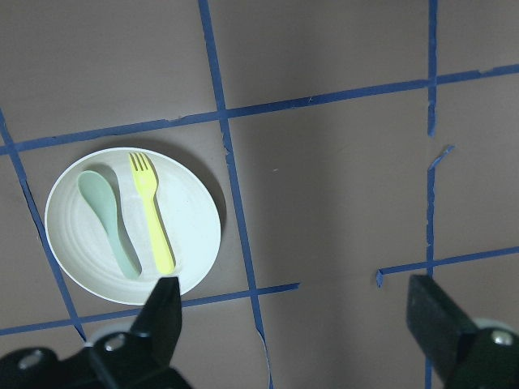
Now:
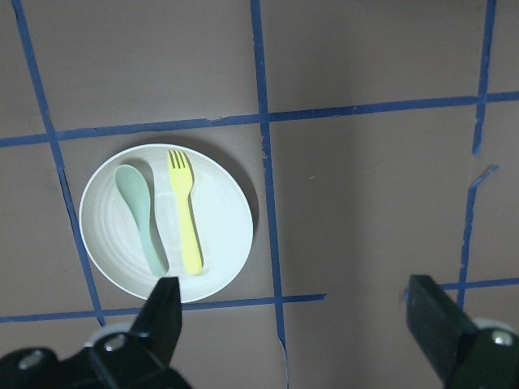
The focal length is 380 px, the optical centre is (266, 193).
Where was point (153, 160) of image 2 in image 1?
[116, 164]
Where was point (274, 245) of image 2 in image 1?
[244, 240]
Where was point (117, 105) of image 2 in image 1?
[74, 112]
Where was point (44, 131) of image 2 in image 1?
[3, 143]
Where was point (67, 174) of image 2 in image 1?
[30, 184]
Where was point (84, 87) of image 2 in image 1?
[39, 96]
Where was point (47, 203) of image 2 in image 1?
[12, 215]
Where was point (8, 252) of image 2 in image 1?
out of view
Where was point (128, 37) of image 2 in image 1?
[79, 43]
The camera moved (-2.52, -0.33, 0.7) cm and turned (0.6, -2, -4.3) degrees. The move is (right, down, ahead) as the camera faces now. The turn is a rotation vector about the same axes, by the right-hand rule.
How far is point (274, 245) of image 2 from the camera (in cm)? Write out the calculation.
Same point in image 1: (244, 240)
Lens distortion: small
Corrected for the turn = (244, 240) rotated by (-0.6, 2, 4.3) degrees = (254, 243)
Shift in x = 254 − 274 = -20 px
Pixels from centre = 254 − 266 = -12 px
Depth = (focal length × move right − pixels from centre × move ahead) ÷ shift = (380 × (-2.52) − (-12) × 0.7) ÷ (-20) = (-957.6 − (-8.4)) ÷ (-20) = -949.2 ÷ (-20) = 47.5 cm
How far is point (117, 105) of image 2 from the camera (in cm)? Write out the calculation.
Same point in image 1: (74, 112)
Lens distortion: small
Corrected for the turn = (74, 112) rotated by (-0.6, 2, 4.3) degrees = (97, 104)
Shift in x = 97 − 117 = -20 px
Pixels from centre = 97 − 266 = -169 px
Depth = (focal length × move right − pixels from centre × move ahead) ÷ shift = (380 × (-2.52) − (-169) × 0.7) ÷ (-20) = (-957.6 − (-118.3)) ÷ (-20) = -839.3 ÷ (-20) = 42.0 cm
